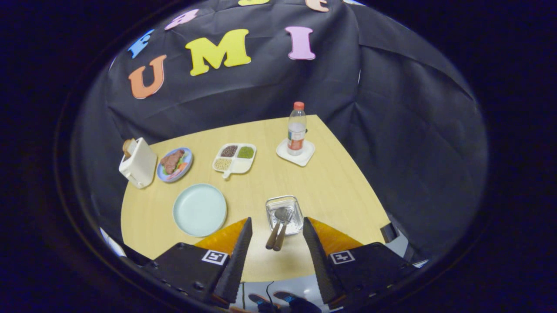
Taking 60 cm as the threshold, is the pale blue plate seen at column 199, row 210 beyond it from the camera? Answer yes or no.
No
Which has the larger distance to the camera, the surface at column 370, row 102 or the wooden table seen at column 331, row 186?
The surface at column 370, row 102
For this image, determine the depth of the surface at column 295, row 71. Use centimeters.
67.9 cm
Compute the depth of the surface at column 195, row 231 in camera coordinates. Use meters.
0.309 m
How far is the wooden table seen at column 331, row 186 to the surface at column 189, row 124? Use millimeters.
911 mm
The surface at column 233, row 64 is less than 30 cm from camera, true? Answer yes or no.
No
